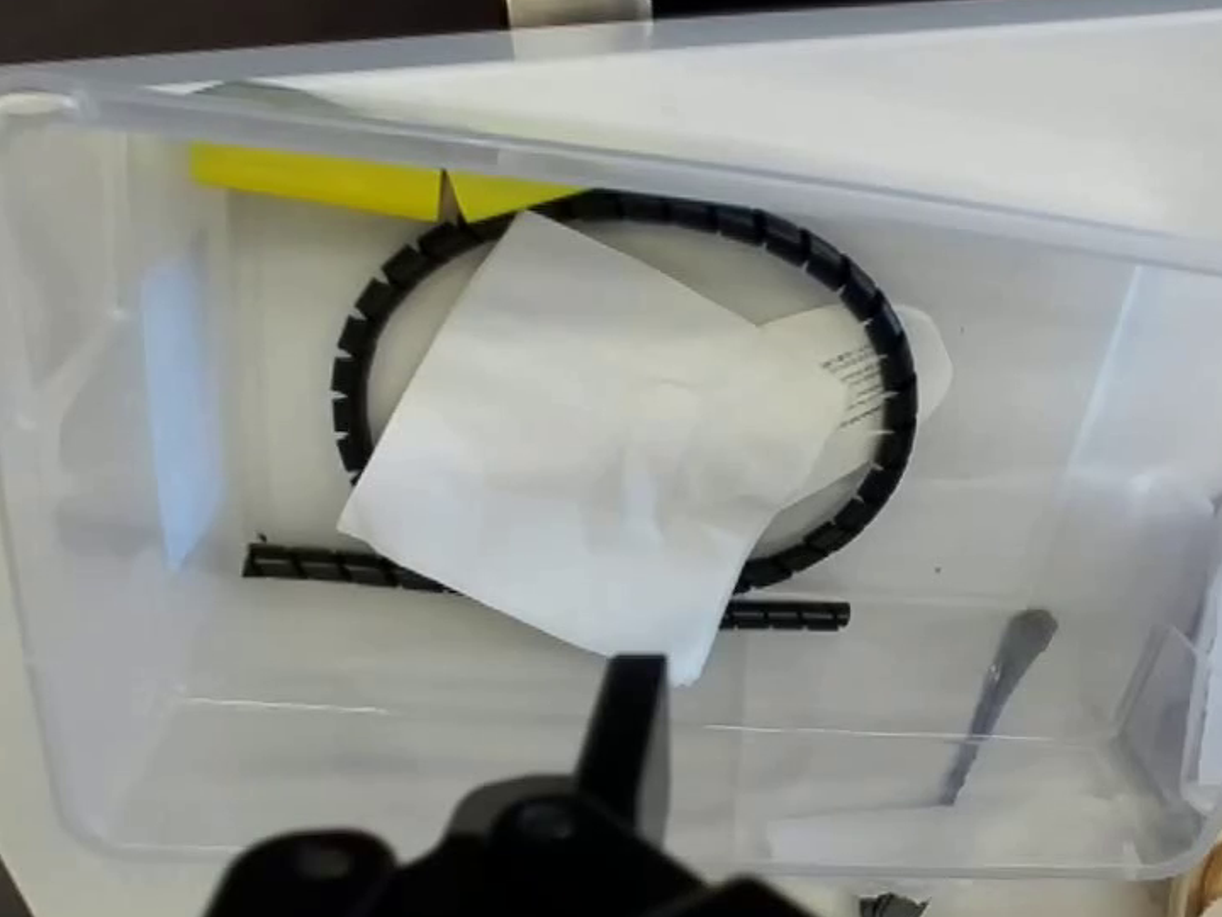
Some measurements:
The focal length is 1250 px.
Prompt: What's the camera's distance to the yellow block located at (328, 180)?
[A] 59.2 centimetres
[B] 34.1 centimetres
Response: [B]

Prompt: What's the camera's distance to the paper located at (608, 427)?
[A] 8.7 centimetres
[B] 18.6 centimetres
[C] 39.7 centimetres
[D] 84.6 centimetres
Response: [C]

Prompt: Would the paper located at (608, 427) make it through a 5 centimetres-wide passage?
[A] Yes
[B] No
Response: [B]

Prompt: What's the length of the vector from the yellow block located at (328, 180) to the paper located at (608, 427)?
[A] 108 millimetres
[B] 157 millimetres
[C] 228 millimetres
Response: [A]

